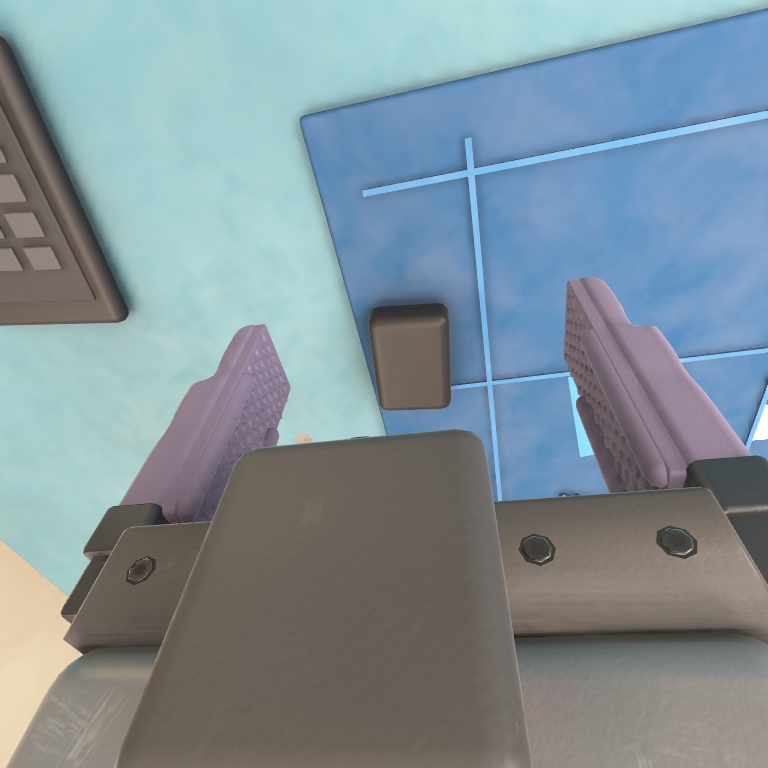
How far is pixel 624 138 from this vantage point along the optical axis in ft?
0.921

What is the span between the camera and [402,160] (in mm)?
298

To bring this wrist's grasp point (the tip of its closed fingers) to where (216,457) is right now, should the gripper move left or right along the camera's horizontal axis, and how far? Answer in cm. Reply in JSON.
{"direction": "left", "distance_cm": 5.0}

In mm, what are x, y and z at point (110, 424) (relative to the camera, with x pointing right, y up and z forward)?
(-274, -41, 474)

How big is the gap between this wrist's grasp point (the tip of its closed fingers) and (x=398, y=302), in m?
0.208

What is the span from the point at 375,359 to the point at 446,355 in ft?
0.177

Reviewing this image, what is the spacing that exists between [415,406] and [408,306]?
8.4cm

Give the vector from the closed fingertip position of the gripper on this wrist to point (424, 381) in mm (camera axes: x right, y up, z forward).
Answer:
(21, -13, 213)

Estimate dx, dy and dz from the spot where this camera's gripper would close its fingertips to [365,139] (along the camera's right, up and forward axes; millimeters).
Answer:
(-22, 136, 135)

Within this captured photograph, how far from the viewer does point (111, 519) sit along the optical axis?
9.7 cm

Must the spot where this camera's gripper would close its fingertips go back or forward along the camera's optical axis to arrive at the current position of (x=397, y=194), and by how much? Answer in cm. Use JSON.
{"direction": "forward", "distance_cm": 15.4}

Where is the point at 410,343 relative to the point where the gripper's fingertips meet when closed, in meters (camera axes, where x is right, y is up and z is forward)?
(0.009, 0.015, 0.192)

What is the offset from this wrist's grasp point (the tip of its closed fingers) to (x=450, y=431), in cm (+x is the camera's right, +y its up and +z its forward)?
(-0.2, -2.0, -10.1)

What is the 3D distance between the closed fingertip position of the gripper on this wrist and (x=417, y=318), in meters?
0.186

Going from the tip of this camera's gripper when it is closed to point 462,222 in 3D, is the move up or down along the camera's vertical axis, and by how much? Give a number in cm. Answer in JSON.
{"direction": "up", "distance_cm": 9.4}

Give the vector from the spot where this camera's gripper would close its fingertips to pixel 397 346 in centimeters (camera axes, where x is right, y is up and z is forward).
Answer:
(0.0, 1.3, 19.4)

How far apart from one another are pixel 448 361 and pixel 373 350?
58 millimetres

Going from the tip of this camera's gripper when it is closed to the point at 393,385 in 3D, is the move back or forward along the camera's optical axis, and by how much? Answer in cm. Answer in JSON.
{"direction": "forward", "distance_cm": 21.7}

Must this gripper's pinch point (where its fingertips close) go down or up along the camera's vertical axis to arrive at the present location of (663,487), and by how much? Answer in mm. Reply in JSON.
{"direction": "down", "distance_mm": 34}

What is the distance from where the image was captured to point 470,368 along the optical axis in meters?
0.394
